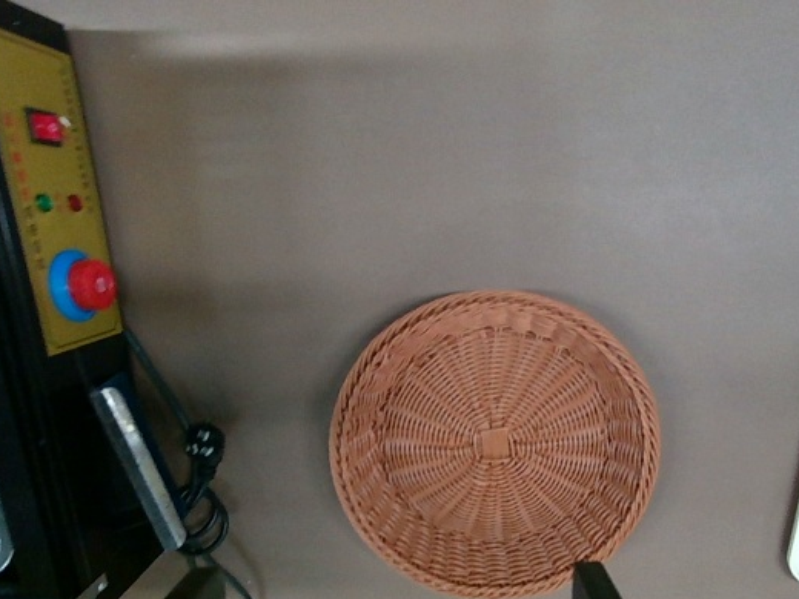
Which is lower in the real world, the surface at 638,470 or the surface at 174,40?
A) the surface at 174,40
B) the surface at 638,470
A)
